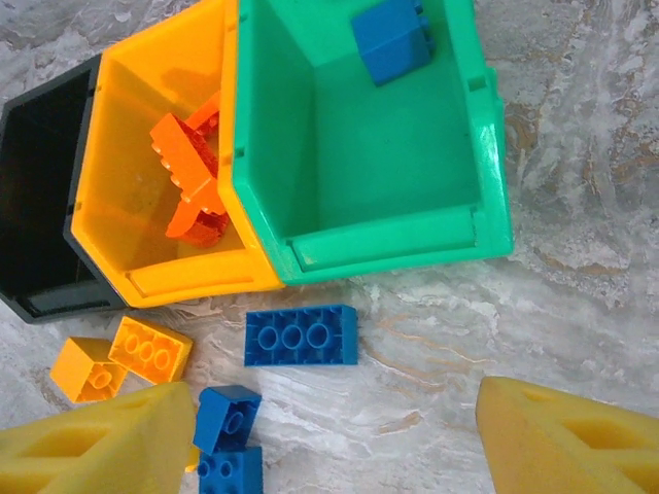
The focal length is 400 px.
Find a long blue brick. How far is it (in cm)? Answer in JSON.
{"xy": [302, 334], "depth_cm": 22.2}
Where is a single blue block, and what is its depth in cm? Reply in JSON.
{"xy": [391, 41], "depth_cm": 23.5}
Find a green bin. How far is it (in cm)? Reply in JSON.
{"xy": [490, 176], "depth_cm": 16.3}
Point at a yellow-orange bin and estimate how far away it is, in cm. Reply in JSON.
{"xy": [125, 154], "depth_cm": 27.6}
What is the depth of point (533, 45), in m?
0.232
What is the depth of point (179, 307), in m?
0.297
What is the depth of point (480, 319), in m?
0.206
